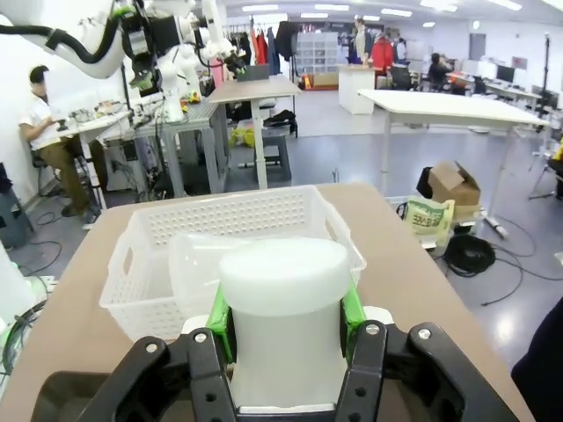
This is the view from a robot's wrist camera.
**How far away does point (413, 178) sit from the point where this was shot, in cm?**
265.8 centimeters.

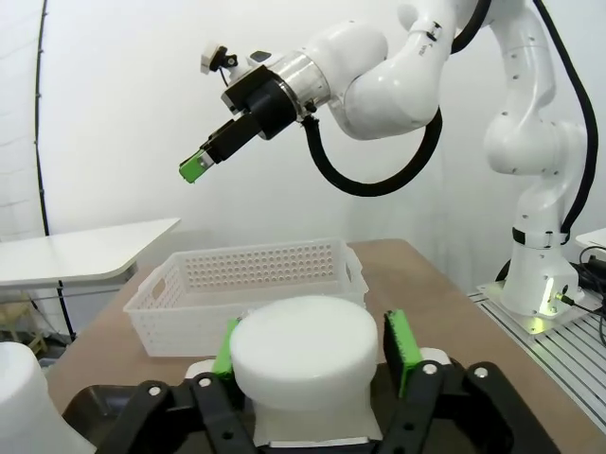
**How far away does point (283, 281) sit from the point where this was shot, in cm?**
56.4 centimeters.

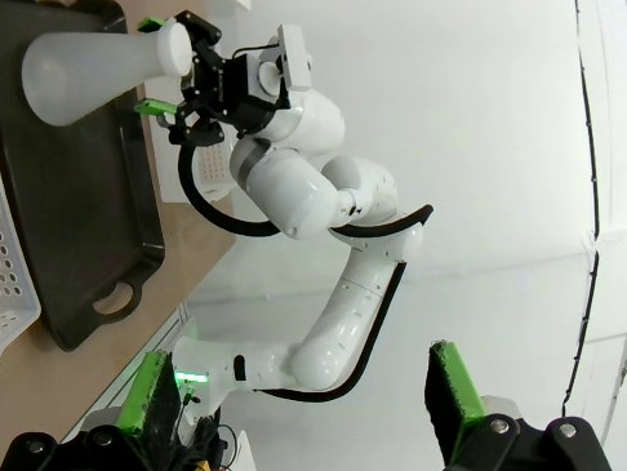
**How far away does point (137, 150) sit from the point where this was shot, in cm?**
62.9 centimeters.

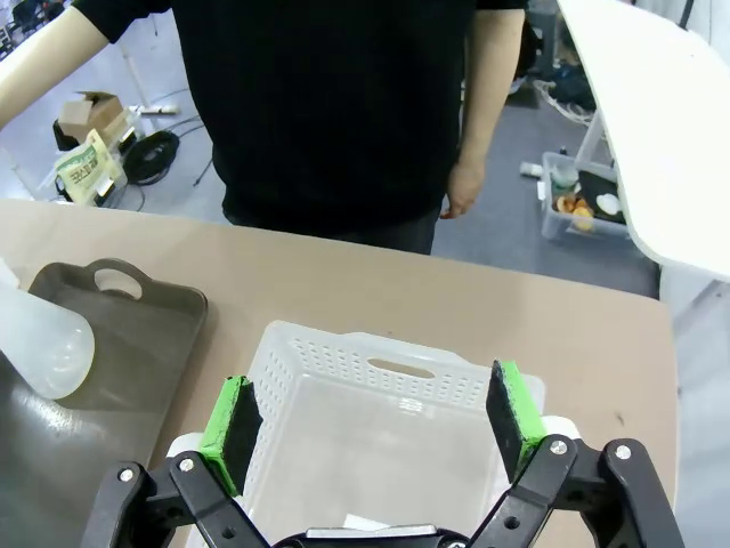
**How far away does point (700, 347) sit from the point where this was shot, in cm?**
88.7 centimeters.

